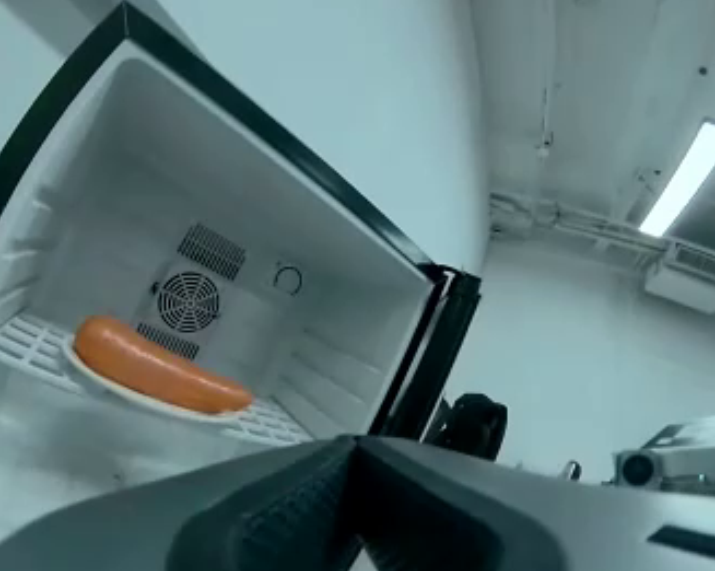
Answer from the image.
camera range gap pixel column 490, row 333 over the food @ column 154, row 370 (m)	3.4
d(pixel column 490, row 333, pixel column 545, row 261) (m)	1.1
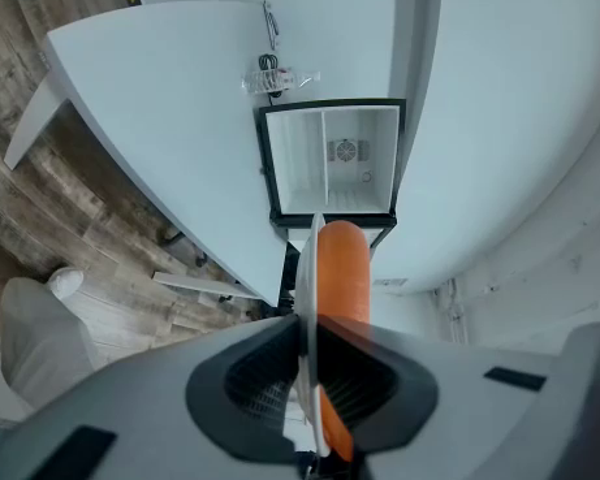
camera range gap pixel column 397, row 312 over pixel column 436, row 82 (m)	3.0
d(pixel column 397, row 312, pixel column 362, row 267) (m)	4.3
